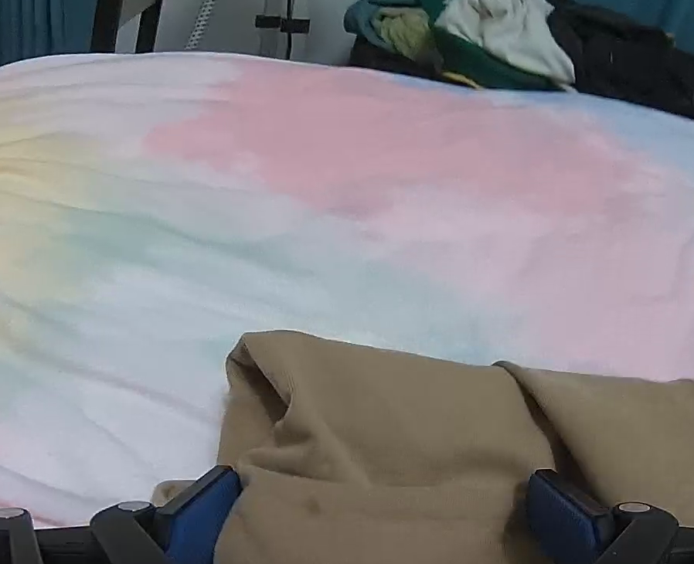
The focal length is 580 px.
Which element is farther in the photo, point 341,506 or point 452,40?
point 452,40

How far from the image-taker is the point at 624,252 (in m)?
0.344

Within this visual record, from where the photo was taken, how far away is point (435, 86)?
49.0cm

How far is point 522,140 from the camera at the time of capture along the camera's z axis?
1.451 feet

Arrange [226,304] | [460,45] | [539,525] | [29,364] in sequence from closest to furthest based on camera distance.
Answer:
[539,525] → [29,364] → [226,304] → [460,45]

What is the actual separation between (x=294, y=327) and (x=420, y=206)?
0.444ft

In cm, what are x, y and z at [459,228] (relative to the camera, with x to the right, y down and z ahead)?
(6.4, -3.1, 32.3)

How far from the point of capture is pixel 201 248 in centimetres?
26.9

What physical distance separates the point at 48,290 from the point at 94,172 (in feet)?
0.332

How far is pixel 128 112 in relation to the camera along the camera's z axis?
1.187 feet

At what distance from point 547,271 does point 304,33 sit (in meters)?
0.849

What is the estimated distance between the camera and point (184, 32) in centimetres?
140.9

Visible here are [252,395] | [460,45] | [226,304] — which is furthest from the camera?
[460,45]

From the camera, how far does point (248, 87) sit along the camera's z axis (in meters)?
0.417

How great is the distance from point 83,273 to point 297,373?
0.460 ft

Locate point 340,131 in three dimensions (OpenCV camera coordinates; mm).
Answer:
(-5, -105, 393)

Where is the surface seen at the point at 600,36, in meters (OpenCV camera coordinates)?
(0.544, -0.555, 1.099)

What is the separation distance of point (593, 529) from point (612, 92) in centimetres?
119.8

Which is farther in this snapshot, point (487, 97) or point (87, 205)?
point (487, 97)

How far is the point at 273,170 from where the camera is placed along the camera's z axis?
33.9 centimetres

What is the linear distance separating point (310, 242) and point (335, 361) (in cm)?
13.4

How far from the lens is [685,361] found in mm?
266
